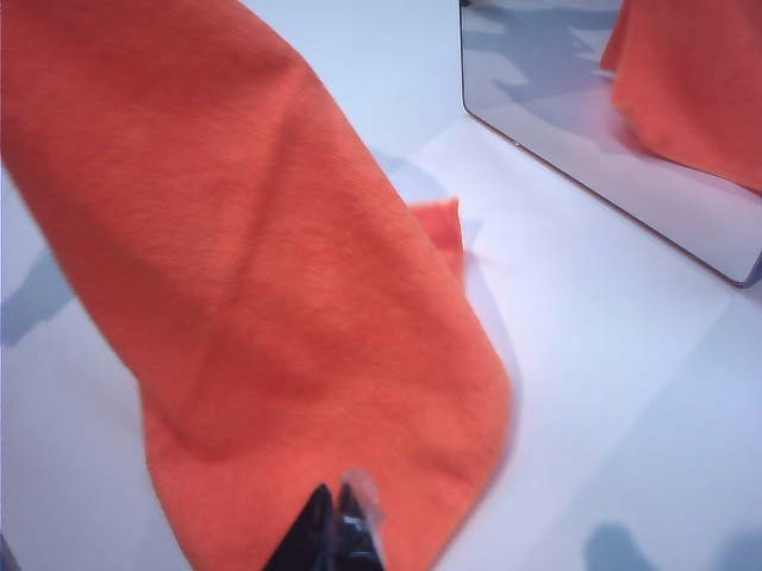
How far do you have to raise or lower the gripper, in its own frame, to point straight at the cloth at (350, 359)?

down: 93 mm

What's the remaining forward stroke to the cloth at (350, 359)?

approx. 150 mm

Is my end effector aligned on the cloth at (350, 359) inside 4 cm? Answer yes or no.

no

